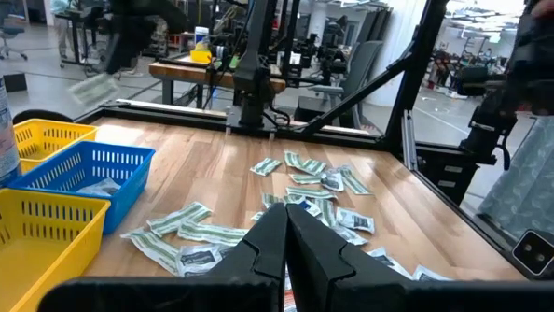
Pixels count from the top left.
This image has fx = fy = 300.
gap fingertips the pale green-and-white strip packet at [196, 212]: 32.3 cm
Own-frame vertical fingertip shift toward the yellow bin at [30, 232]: down
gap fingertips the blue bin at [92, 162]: 42.9 cm
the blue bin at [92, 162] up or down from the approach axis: down
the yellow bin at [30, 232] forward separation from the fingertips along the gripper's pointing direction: 18.1 cm
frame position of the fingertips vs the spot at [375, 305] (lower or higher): higher
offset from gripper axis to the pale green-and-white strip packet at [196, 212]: left 9.5 cm and down 14.1 cm
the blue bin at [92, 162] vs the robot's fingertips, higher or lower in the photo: higher
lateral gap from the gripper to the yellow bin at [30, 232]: left 25.4 cm
